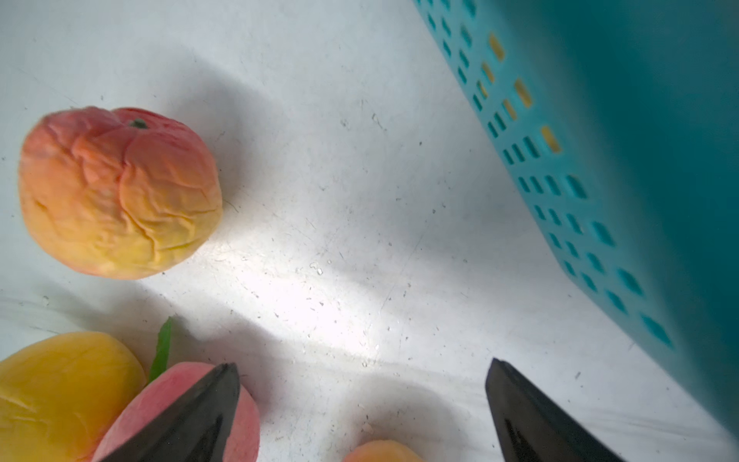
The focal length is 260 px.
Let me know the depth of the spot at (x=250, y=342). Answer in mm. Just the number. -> 162
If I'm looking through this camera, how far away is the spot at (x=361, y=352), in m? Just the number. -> 0.157
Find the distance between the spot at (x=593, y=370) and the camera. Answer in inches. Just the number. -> 5.8
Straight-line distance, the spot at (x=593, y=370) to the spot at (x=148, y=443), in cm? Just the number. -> 20.4
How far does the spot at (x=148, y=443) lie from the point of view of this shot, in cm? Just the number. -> 6.1
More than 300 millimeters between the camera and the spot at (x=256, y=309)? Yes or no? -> No
